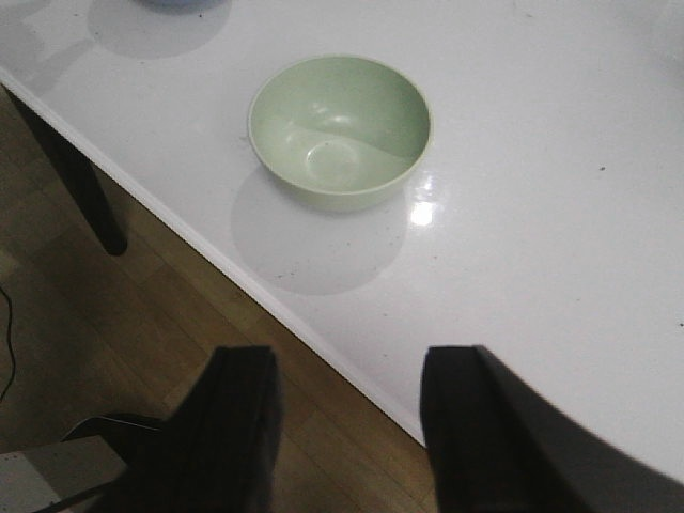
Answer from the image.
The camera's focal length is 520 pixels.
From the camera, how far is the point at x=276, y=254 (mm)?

391 mm

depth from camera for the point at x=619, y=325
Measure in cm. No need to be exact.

37 cm

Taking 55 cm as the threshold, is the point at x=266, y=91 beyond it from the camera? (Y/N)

N

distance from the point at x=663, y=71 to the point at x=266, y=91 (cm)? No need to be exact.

38 cm

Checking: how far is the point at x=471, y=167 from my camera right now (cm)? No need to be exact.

44 cm

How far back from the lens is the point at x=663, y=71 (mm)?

501 mm

